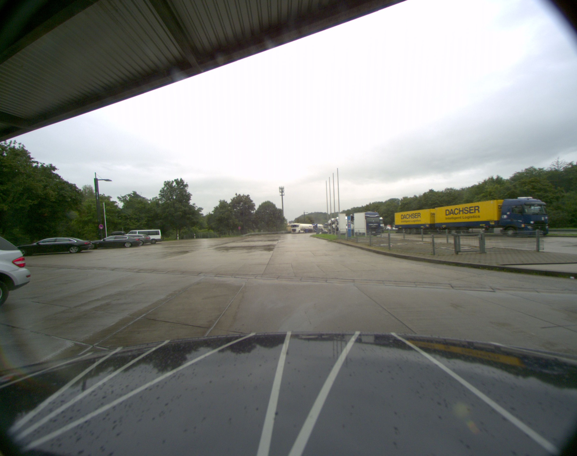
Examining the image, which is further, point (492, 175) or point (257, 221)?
point (257, 221)

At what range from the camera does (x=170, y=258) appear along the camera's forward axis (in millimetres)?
12811

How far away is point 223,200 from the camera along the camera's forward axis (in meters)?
55.9

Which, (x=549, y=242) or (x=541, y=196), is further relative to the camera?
(x=541, y=196)

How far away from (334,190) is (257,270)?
25851 mm

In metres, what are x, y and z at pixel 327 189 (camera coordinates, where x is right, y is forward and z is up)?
(6.88, 36.65, 7.34)

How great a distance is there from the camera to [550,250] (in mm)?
10699

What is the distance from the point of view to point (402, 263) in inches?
344

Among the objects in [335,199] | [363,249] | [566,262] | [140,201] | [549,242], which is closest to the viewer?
[566,262]

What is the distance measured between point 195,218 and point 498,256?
46.5 meters

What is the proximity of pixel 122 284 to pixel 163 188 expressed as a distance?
41.7 metres

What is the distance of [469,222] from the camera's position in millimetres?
24621

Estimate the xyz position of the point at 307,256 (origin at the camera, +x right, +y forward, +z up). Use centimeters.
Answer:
(107, 1177, -153)

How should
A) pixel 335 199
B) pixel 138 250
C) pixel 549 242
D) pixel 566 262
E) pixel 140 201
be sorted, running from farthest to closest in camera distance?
1. pixel 140 201
2. pixel 335 199
3. pixel 138 250
4. pixel 549 242
5. pixel 566 262

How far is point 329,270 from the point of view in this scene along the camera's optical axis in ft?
25.3

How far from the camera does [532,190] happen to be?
33.1 m

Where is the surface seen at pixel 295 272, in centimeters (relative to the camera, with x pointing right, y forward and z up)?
(22, 760, -157)

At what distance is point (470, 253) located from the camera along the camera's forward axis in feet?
30.8

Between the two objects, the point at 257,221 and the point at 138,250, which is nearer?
the point at 138,250

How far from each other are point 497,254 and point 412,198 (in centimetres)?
5415

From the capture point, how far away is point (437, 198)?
48.6 meters

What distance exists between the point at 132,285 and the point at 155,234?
25.5 meters

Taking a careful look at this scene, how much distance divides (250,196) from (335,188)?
37271 millimetres
